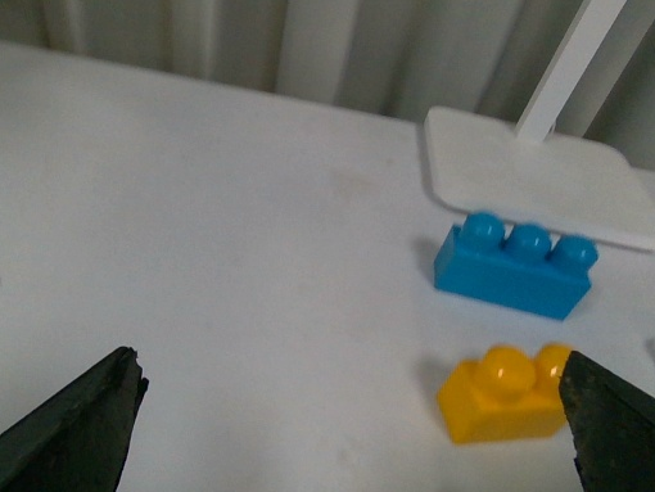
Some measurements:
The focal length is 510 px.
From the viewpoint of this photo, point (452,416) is 27.2 centimeters away.
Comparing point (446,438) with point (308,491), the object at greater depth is point (446,438).
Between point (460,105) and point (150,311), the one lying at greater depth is point (460,105).
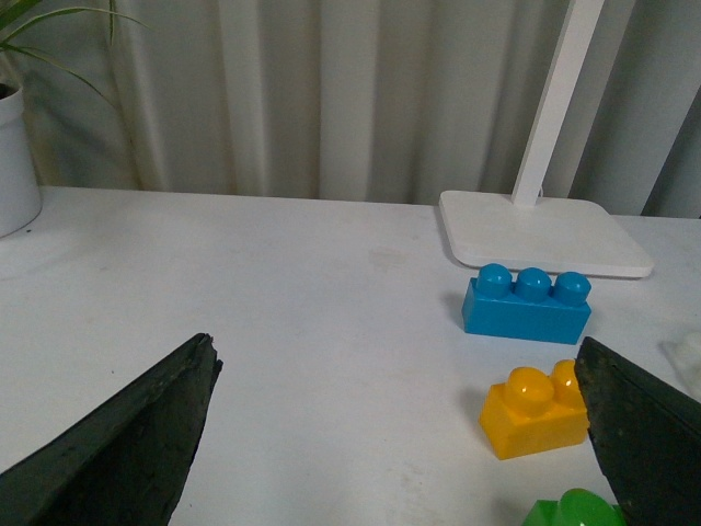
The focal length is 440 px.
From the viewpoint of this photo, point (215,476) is 25.8 centimeters away.
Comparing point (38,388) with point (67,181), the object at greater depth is point (67,181).
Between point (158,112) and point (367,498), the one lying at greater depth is point (158,112).
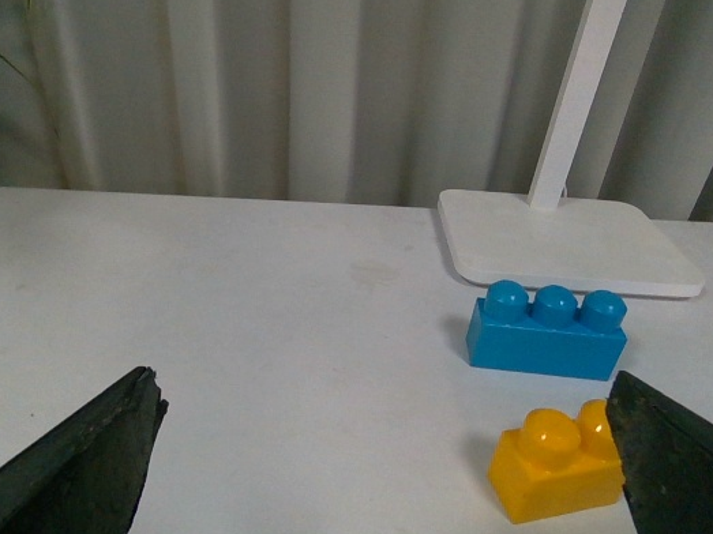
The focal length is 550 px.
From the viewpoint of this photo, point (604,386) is 37.1 centimeters away.
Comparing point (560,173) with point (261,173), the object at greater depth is point (261,173).
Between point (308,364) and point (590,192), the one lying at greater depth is point (590,192).
